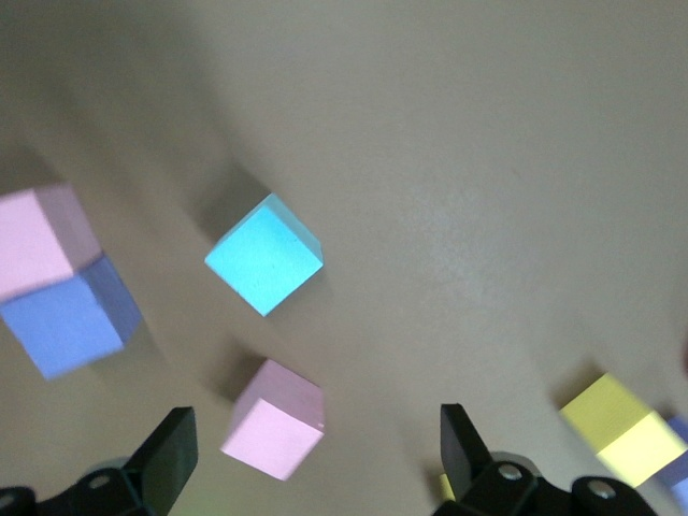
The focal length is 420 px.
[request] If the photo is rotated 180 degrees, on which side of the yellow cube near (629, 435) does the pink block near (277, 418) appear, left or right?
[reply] Right
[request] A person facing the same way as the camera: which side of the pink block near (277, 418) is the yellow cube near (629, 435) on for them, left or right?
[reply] Right
